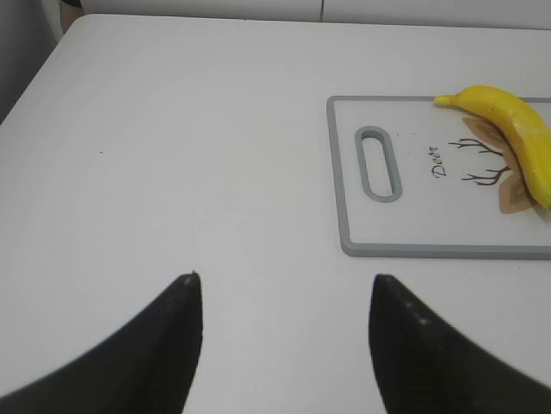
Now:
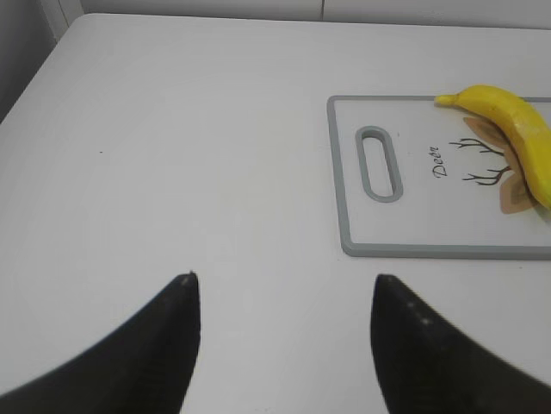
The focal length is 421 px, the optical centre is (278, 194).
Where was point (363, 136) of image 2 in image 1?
[363, 136]
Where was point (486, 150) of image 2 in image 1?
[485, 150]
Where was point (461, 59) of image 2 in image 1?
[461, 60]
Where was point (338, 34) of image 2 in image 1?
[338, 35]
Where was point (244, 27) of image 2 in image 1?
[243, 27]
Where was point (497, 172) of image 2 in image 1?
[496, 173]
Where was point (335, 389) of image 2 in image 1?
[334, 388]
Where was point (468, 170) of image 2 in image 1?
[467, 170]
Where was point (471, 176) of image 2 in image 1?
[470, 176]
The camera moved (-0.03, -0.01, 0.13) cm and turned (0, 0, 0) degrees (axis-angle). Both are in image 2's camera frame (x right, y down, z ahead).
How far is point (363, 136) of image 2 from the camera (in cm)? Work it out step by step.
Same point in image 1: (363, 136)
Lens distortion: small
Without the rotation = (363, 136) rotated by (0, 0, 0) degrees = (363, 136)
Parallax in x = 363 − 363 = 0 px, too small to triangulate
Estimated depth ≈ 48.9 cm
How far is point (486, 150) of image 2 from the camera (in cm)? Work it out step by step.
Same point in image 1: (485, 150)
Lens distortion: small
Without the rotation = (485, 150) rotated by (0, 0, 0) degrees = (485, 150)
Parallax in x = 485 − 486 = -1 px, too small to triangulate
Estimated depth ≈ 47.5 cm
